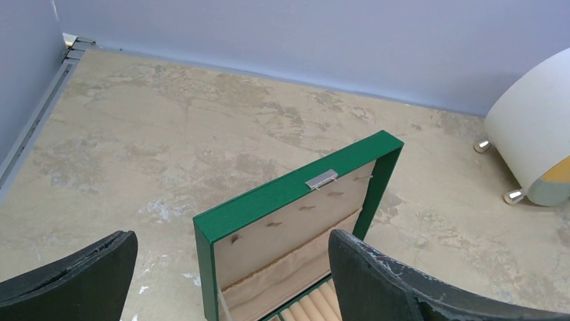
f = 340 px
Prompt: Does the box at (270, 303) appear on the right-hand side relative to the gripper? Write 1 for yes and 0 for no.
Response: 1

Prompt: After a 0.04 m push forward along its pointing axis, is the end effector still shy of the box? Write 1 for yes and 0 for no.
Response: 1

